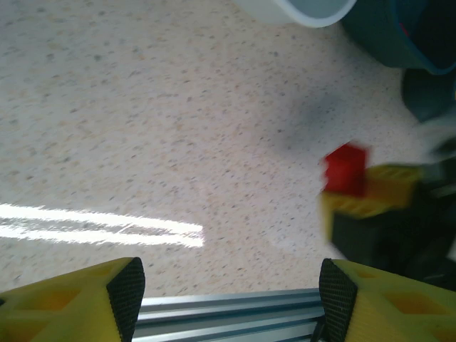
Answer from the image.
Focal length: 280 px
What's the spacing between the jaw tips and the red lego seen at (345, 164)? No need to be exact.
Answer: 6 inches
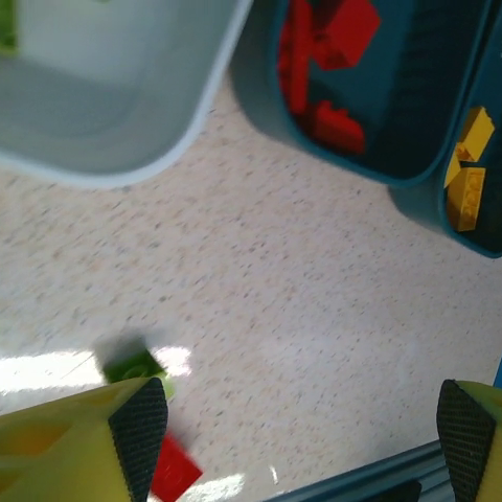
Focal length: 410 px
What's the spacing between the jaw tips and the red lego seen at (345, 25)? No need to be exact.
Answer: 10 inches
